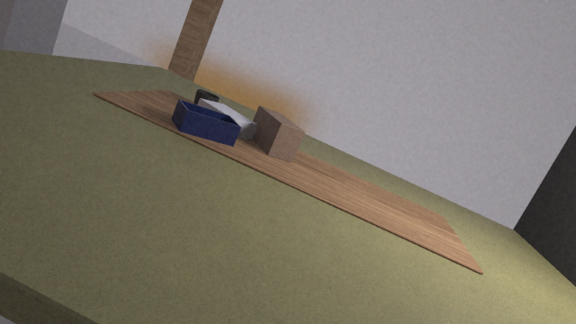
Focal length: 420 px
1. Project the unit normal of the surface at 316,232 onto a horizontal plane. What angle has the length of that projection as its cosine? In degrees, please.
approximately 90°
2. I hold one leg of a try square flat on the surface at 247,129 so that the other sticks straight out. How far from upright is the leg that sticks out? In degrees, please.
approximately 90°
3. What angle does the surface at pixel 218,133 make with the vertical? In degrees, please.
approximately 0°
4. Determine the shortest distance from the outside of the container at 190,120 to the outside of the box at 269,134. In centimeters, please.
approximately 7.4 centimeters
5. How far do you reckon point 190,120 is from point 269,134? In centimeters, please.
approximately 16.8 centimeters
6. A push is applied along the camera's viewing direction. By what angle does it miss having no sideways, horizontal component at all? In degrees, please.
approximately 77°
